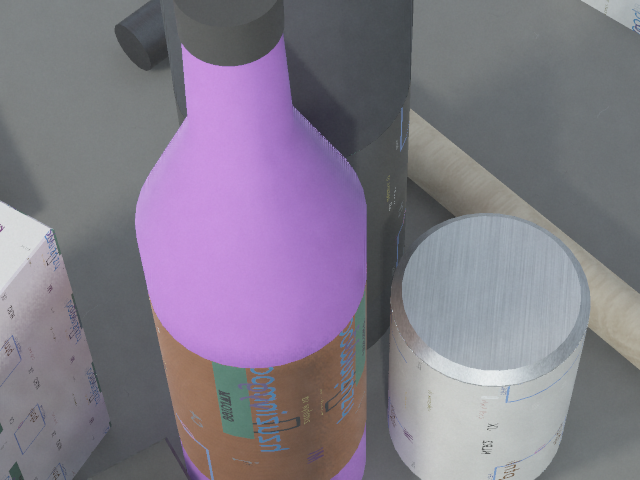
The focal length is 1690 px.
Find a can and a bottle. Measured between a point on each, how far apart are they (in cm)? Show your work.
Can: pixel (484, 348), depth ≈ 61.0 cm
Bottle: pixel (256, 263), depth ≈ 52.1 cm
Offset across the image ≈ 8.5 cm
Depth offset = 61.0 - 52.1 = 8.9 cm
Total distance = √(offset across the image² + depth offset²) = √(8.5² + 8.9²) = 12.3 cm
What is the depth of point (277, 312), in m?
0.533
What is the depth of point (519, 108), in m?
0.802
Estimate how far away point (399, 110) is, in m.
0.610
